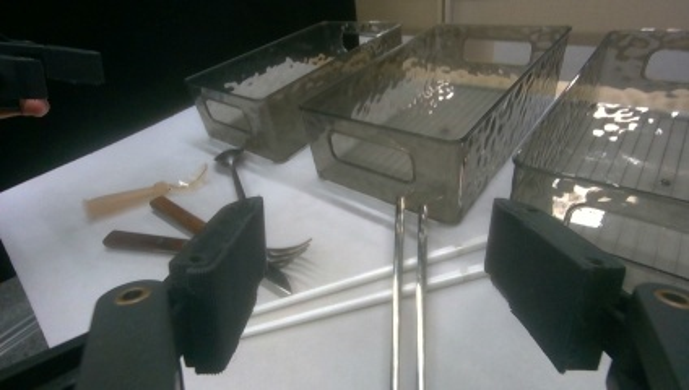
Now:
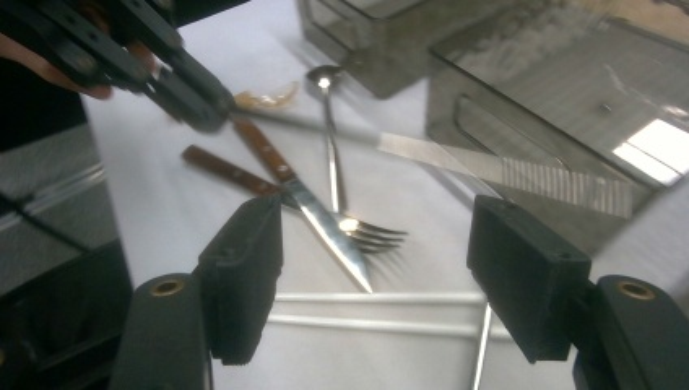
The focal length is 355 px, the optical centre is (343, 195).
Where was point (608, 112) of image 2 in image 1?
[452, 130]
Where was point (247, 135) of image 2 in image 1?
[166, 211]
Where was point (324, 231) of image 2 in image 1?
hidden
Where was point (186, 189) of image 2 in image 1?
[111, 268]
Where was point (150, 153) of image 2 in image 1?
[71, 250]
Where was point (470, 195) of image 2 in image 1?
[362, 207]
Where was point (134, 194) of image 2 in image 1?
[55, 286]
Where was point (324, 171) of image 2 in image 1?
hidden
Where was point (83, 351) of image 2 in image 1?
out of view
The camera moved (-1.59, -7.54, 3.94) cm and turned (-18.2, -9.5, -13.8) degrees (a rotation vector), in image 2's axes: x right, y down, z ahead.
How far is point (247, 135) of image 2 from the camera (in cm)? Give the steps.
In image 1: (166, 211)
Lens distortion: small
Corrected for the turn = (166, 211) rotated by (18.2, 9.5, 13.8) degrees = (242, 63)
Shift in y = 63 - 135 = -72 px
Pixels from centre = 63 - 195 = -132 px
Depth = (focal length · move down - pixels from centre · move ahead) / shift = (355 · (-7.54) - (-132) · 3.94) / (-72) = (-2676.7 - (-520.08)) / (-72) = -2156.62 / (-72) = 30.0 cm
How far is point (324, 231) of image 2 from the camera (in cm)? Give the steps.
In image 1: hidden, so can't triangulate
Depth ≈ 24.7 cm
